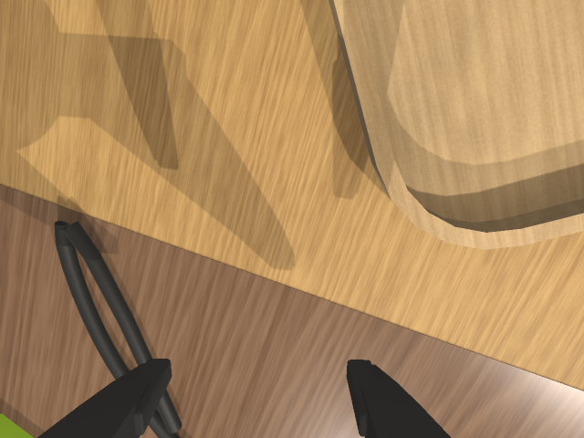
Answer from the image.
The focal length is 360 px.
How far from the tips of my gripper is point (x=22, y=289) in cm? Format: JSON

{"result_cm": 11}

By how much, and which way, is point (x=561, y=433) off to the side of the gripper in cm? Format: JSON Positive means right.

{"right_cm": 12}

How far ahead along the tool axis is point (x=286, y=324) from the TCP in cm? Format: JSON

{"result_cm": 3}

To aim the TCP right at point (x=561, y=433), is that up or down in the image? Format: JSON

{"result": "down"}

